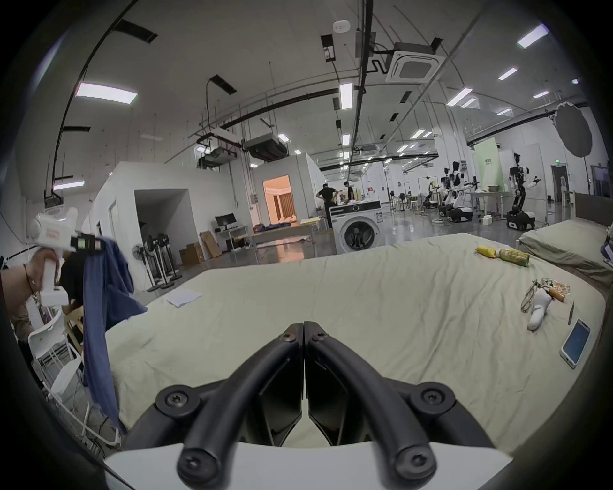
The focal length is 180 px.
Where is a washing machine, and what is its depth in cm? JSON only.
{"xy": [356, 222], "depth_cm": 201.7}
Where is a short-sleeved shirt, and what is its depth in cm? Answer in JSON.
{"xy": [326, 193], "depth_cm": 599.9}
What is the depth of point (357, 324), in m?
0.448
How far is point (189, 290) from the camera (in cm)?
90.1
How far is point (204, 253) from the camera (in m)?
5.169
